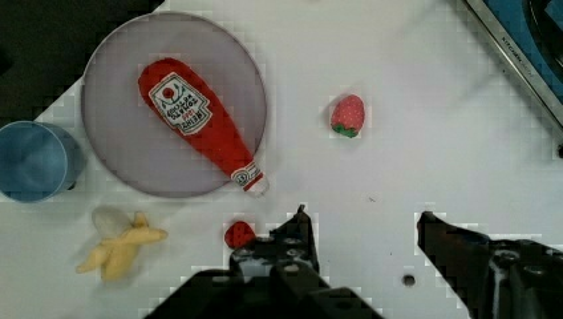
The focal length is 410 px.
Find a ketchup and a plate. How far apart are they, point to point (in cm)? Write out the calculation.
Ketchup: pixel (202, 130), depth ≈ 49.0 cm
Plate: pixel (120, 153), depth ≈ 53.3 cm
Difference in the image plane ≈ 11.8 cm
Depth difference = 53.3 - 49.0 = 4.3 cm
Distance = sqrt(difference in the image plane^2 + depth difference^2) = sqrt(11.8^2 + 4.3^2) = 12.6 cm
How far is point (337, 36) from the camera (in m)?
0.548
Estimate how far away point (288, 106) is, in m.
0.547
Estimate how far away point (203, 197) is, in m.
0.550
